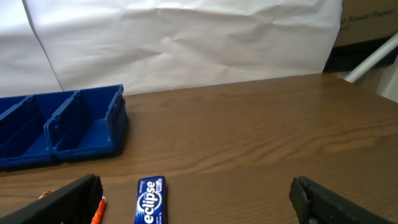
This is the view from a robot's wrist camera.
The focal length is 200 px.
- what sideways move puts the gripper in line with the blue tray seen at (118, 118)?
- left by 6.4 inches
- Determine the axial distance between the fingertips and the blue gum pack seen at (149, 200).
- about 4.0 inches
- What horizontal-and-vertical displacement aligns the gripper with the blue gum pack seen at (149, 200)?
- left by 2.5 inches and down by 5.8 inches
- Would the gripper still be short of the blue tray seen at (118, 118) after advancing 20 inches in the direction it points? Answer yes or no.
- no
